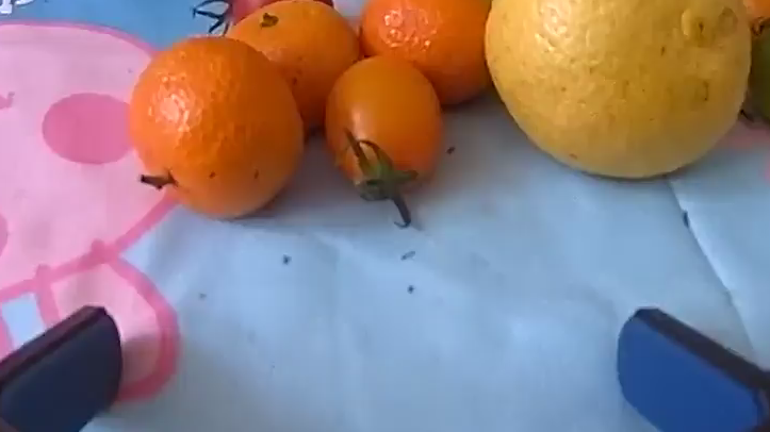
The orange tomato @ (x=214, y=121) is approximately 3.9 centimetres in width.
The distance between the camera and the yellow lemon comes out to 16.0 centimetres.
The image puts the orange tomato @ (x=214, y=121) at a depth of 16.0 centimetres.
